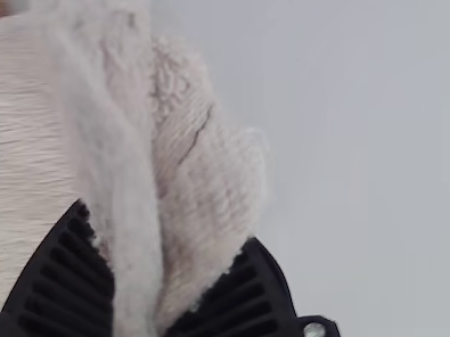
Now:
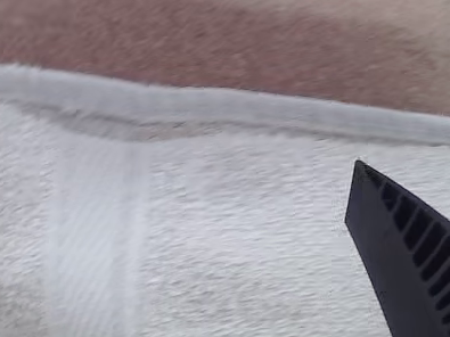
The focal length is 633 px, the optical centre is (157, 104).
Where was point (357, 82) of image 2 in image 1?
out of view
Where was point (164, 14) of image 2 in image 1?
out of view
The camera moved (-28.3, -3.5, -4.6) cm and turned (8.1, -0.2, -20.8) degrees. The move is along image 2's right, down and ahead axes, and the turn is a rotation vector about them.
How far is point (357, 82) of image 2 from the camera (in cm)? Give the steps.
In image 1: out of view, so can't triangulate
Depth ~ 21.2 cm
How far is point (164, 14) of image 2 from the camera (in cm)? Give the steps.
In image 1: out of view, so can't triangulate
Depth ~ 20.7 cm
